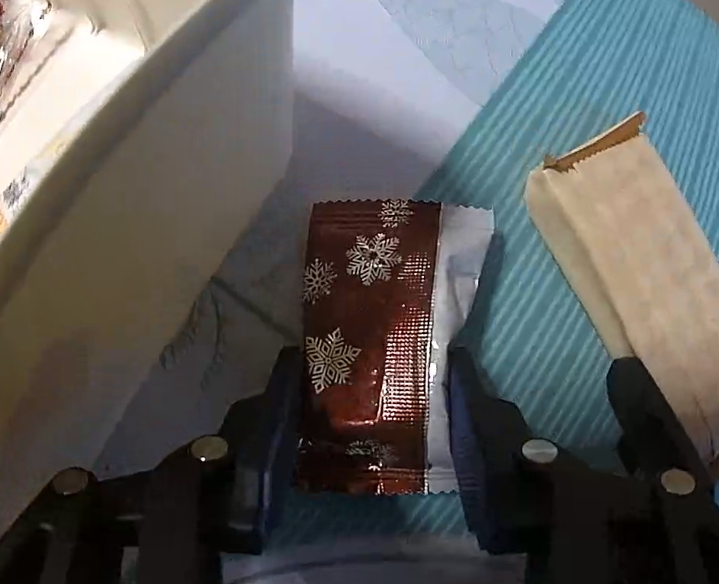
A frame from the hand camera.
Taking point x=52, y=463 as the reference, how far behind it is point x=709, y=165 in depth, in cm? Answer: 5.4 centimetres
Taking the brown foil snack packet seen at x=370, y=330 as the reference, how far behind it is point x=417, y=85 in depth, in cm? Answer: 3.9 centimetres
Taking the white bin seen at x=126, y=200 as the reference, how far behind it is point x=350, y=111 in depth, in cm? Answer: 7.8 centimetres
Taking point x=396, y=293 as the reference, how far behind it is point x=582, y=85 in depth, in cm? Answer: 4.1 centimetres
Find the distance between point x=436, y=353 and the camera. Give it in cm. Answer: 11.1 centimetres
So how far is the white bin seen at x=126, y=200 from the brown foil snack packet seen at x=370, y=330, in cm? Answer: 6.4 centimetres
